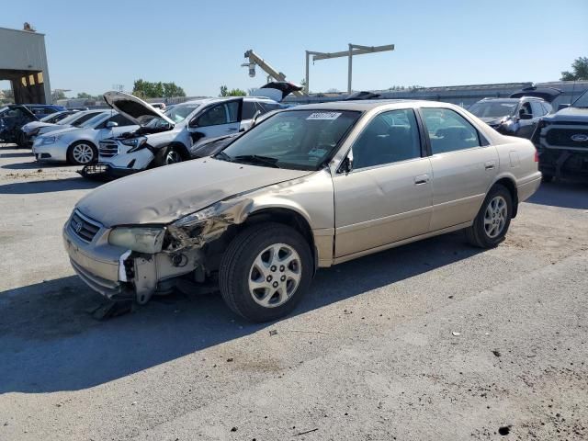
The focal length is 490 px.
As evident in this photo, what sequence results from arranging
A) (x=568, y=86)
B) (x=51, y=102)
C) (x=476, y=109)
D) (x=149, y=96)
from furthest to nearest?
1. (x=149, y=96)
2. (x=51, y=102)
3. (x=568, y=86)
4. (x=476, y=109)

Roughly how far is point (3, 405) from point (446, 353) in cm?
277

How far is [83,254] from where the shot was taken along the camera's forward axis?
3.67 meters

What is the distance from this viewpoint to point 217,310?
406 centimetres

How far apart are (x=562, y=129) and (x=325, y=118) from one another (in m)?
6.74

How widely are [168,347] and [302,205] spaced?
1.44 m

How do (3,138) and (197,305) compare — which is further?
(3,138)

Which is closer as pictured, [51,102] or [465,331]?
[465,331]

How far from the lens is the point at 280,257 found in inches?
149

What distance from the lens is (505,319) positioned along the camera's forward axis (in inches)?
151

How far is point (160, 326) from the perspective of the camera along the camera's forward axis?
3.78 m

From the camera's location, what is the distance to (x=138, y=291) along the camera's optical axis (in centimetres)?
347

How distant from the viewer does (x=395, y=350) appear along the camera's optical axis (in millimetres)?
3365

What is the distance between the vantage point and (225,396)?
288 cm

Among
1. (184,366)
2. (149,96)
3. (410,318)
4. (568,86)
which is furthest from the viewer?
(149,96)

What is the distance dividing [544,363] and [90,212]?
3451 millimetres

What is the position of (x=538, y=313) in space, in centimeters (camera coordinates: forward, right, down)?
(393, 197, 75)

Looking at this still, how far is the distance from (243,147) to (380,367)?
263 centimetres

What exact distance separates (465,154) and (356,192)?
5.32 feet

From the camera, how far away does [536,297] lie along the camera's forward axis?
4.25 m

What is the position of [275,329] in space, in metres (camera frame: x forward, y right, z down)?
(3.71, -0.14, 0.83)

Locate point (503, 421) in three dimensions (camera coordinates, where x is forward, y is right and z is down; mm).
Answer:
(2625, 1128, 1079)

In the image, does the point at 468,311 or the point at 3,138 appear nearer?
the point at 468,311
